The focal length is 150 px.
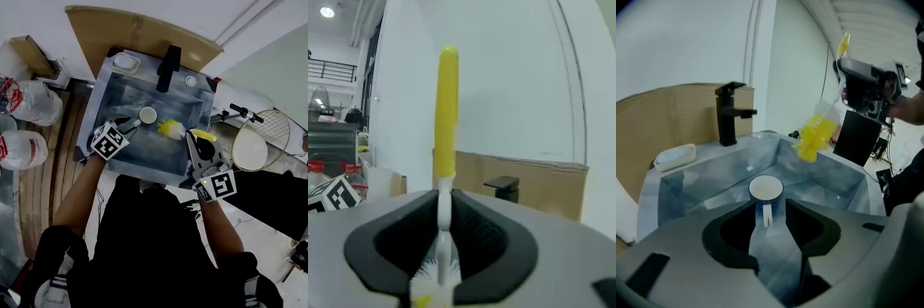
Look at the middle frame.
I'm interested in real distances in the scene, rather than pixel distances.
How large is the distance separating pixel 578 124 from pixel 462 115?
417 millimetres

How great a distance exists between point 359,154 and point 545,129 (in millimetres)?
2085

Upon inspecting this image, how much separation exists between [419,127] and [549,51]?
74.4 centimetres

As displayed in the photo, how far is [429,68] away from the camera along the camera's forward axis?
759 mm

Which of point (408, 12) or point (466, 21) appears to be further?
point (408, 12)

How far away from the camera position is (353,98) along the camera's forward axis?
432.0 centimetres

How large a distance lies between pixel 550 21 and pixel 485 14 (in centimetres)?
29.2

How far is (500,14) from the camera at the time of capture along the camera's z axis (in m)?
0.409

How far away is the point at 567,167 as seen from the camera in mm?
326

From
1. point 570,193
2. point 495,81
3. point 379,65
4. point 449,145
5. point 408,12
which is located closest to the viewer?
point 449,145

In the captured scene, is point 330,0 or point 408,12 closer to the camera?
point 408,12

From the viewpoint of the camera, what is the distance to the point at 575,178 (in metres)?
0.311

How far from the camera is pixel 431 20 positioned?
2.342 ft

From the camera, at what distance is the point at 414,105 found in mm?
904

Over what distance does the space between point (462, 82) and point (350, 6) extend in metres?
6.275

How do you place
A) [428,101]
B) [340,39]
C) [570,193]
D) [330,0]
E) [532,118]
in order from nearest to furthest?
[570,193]
[532,118]
[428,101]
[330,0]
[340,39]

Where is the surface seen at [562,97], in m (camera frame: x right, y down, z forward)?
(0.266, -0.133, 0.342)

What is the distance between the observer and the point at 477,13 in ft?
1.551

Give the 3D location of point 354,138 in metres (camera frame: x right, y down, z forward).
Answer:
(-0.914, -0.099, 1.120)

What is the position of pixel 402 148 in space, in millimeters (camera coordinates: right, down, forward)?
(-434, -34, 1075)

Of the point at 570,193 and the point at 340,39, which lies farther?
the point at 340,39

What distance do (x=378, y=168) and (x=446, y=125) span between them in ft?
3.911

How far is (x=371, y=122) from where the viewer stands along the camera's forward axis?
6.080 ft
